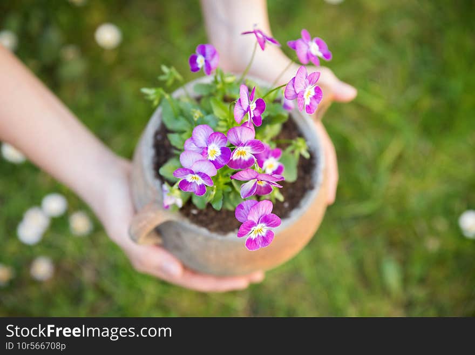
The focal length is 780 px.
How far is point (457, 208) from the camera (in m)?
0.83
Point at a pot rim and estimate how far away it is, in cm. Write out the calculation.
Location: (201, 230)
Opposite edges: (141, 154), (323, 172)
Apparent size = sqrt((323 - 141)**2 + (172 - 154)**2) = 183 px
Physical size ~ 13.4 cm
Depth = focal length * physical size / apparent size = 780 * 13.4 / 183 = 57.1 cm
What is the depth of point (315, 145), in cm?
58.5
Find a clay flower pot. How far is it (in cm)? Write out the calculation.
Location: (214, 243)
Opposite edges: (135, 206), (323, 216)
Apparent size = sqrt((323 - 135)**2 + (216 - 206)**2) = 188 px
Physical size ~ 14.0 cm
Depth = focal length * physical size / apparent size = 780 * 14.0 / 188 = 58.1 cm
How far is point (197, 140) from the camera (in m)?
0.48
